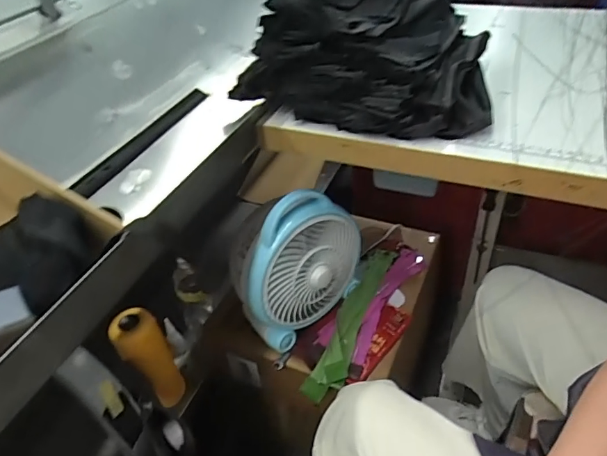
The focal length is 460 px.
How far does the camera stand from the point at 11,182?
18.56 inches

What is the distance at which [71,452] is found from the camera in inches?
26.99

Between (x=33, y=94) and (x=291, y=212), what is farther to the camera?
(x=33, y=94)

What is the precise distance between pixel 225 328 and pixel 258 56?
18.22 inches

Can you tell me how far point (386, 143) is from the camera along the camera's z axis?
0.542 m

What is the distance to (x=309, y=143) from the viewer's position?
22.93 inches

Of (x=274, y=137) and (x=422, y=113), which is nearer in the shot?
(x=422, y=113)

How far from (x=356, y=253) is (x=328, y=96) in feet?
0.991

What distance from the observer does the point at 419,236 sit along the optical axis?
38.62 inches

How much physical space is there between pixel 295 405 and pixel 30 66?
707mm

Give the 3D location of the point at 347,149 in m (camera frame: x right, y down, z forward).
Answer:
(0.053, -0.094, 0.558)

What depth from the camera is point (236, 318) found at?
82.1cm

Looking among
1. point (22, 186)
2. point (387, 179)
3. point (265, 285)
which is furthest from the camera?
point (265, 285)

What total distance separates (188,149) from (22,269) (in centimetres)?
29.9

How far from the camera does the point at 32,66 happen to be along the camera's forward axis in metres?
0.709

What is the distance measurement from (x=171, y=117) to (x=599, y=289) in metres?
0.945

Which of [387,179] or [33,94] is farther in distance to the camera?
[33,94]

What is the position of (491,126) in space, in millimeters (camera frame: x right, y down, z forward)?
(219, -119, 542)

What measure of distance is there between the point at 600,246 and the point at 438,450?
2.486 feet

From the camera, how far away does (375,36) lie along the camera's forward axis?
555mm

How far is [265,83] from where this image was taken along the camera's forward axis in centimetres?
59.3

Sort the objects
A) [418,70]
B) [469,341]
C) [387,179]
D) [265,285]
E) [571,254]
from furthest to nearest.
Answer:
[571,254] → [469,341] → [265,285] → [387,179] → [418,70]

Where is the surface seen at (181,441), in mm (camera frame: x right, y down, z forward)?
(-169, 295, 637)
